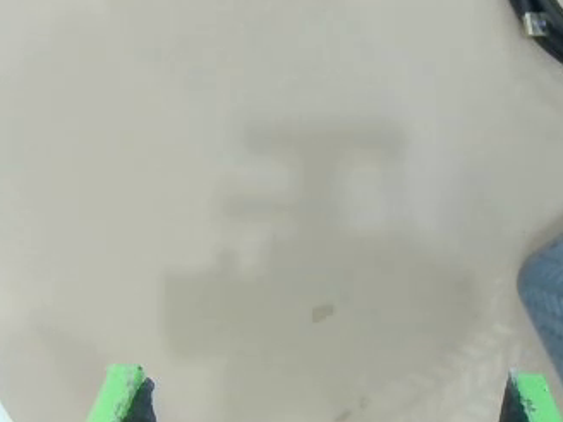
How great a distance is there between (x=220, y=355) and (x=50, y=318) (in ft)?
0.316

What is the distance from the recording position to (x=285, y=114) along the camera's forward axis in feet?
1.044

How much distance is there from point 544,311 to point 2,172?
297 mm

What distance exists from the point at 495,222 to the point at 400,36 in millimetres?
112

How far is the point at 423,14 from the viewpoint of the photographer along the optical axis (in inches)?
12.40

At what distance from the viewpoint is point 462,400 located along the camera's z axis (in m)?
0.325

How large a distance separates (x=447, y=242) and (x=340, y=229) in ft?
0.188

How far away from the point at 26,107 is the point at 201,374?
6.77 inches

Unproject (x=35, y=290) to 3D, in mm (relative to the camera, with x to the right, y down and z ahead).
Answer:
(-136, 43, 324)

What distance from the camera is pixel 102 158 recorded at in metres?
0.320

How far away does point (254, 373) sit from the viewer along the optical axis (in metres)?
0.325

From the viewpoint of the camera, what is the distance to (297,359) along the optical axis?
324 millimetres

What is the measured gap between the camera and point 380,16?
0.315 m

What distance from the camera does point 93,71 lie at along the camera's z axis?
0.318 meters

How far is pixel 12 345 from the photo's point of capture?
0.326 meters

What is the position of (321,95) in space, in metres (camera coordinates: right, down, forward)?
(0.020, -0.060, 0.318)

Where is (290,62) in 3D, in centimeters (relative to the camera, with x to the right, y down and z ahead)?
(0.4, -7.7, 31.7)

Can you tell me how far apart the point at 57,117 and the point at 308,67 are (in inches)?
5.37
